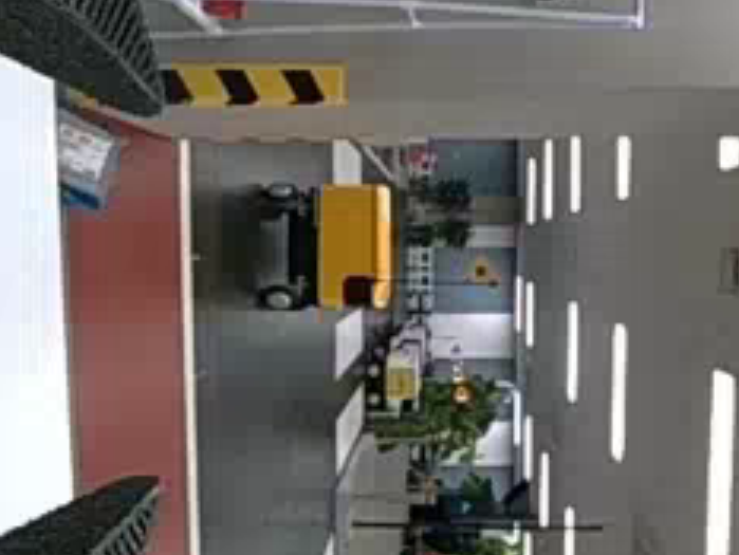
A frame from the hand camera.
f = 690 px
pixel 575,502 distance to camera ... 8.46 m
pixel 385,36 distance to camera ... 1.93 m
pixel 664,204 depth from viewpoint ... 5.07 m
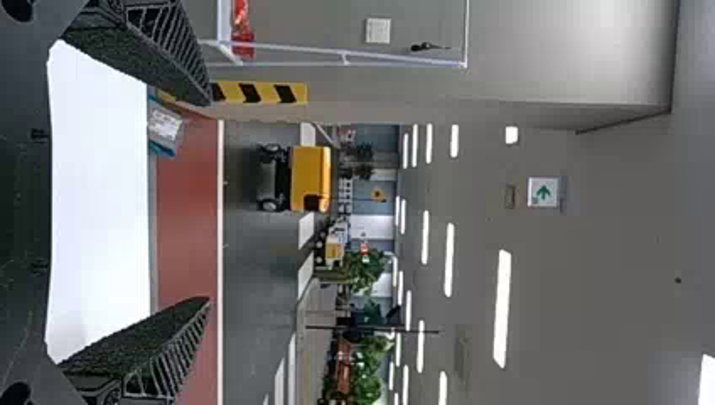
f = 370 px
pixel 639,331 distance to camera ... 2.04 m
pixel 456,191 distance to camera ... 6.30 m
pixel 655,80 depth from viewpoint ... 1.87 m
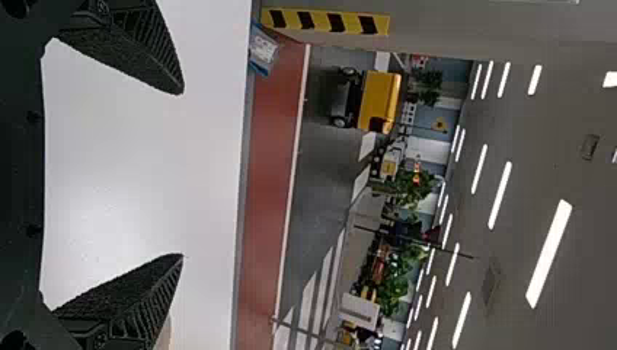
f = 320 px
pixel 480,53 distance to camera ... 2.01 m
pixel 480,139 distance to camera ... 8.74 m
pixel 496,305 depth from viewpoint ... 4.68 m
